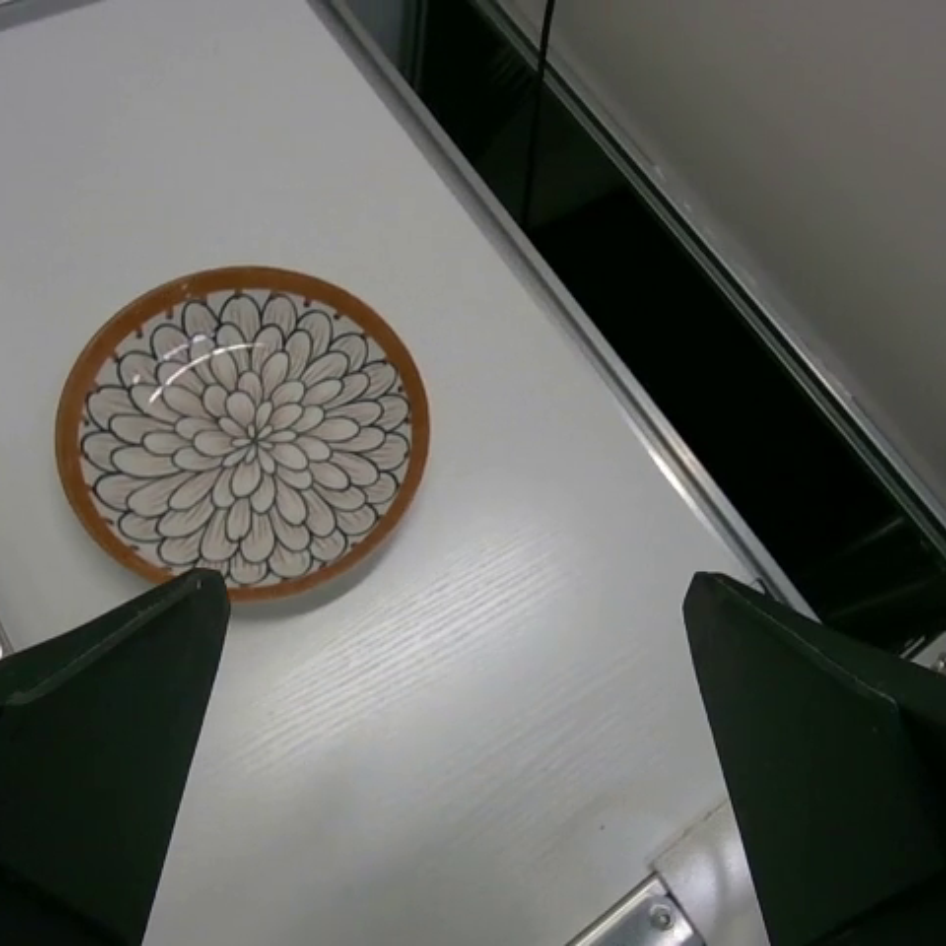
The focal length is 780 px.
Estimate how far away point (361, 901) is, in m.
0.388
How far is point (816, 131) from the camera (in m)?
0.536
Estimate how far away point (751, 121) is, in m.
0.576
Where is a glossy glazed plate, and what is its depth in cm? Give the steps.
Pixel: (243, 414)
Endpoints: (66, 386), (420, 475)
Span in the image = √((420 - 66)² + (475 - 386)²) = 365 px
Real span ≈ 20.2 cm
Depth = focal length × real span / span in the image = 780 × 20.2 / 365 = 43.2 cm
